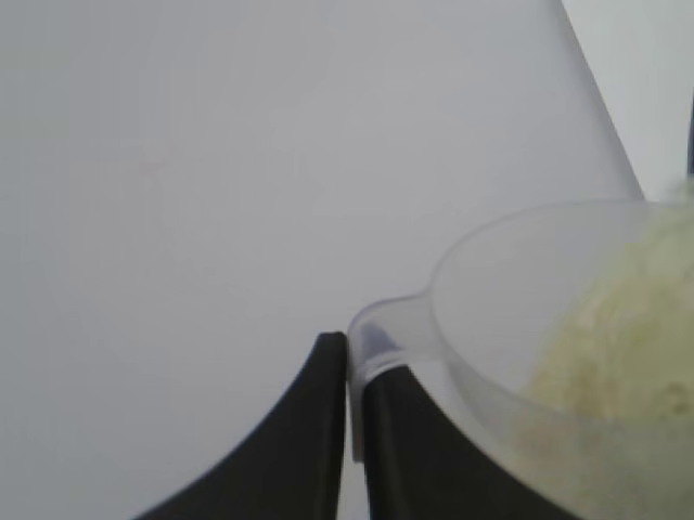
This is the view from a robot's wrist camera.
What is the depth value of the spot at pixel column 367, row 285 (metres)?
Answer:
~0.418 metres
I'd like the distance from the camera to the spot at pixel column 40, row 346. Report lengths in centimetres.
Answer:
~40.7 centimetres
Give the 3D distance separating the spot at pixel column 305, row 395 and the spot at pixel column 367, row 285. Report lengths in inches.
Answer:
~12.8 inches
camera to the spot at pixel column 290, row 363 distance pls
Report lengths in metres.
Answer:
~0.407 metres
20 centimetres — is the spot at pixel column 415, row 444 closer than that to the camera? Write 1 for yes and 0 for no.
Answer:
1
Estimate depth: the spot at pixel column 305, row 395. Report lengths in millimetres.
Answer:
~92 millimetres
